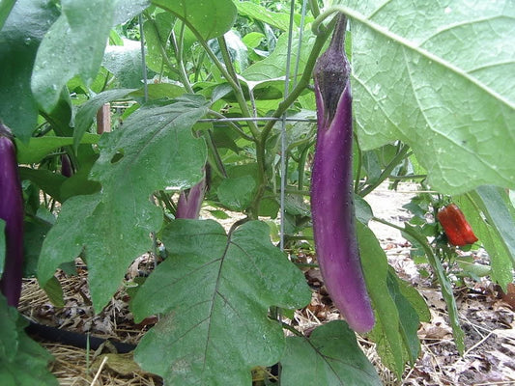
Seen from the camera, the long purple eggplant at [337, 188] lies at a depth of 60.3 cm.
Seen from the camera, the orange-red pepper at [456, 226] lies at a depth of 137.3 cm.
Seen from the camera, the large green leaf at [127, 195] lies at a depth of 66.9 cm.
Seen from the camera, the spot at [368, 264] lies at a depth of 77.7 cm.
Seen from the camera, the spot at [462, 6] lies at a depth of 52.9 cm.
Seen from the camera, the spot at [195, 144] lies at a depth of 69.2 cm.
